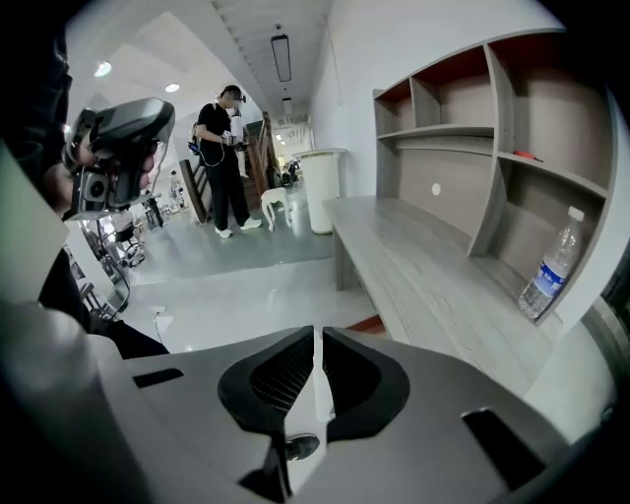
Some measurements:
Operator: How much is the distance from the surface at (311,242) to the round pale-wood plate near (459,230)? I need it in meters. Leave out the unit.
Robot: not in the image
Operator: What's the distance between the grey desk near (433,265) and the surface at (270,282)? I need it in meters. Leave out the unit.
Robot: 1.16
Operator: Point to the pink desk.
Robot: can't see any pink desk
